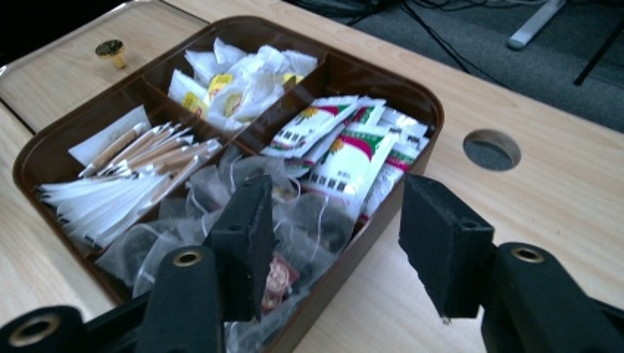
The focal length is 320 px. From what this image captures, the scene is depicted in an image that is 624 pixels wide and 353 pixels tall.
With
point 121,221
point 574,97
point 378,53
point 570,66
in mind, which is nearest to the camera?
point 121,221

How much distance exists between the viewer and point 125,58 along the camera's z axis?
1.332ft

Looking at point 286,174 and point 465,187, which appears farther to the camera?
point 465,187

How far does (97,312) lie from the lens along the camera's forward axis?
235 mm

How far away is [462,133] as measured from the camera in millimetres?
304

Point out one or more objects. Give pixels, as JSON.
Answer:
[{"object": "clear mesh sachets", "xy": [295, 221]}, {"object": "box wall", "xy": [383, 227]}]

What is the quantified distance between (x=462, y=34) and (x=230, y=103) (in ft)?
4.929

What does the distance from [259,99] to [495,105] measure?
23.4cm

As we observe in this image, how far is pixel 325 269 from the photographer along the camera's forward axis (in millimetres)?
189

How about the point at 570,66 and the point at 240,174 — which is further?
the point at 570,66

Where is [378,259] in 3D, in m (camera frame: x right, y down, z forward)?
(0.051, 0.063, 0.242)

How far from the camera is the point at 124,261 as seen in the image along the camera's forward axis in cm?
19.5

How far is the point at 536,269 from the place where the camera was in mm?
62

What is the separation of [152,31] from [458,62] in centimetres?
126.1

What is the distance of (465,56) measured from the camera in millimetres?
1355

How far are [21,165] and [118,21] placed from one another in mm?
313

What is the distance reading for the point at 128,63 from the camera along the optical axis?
0.399 metres

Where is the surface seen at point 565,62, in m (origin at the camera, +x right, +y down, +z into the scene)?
(1.033, -0.462, 1.289)
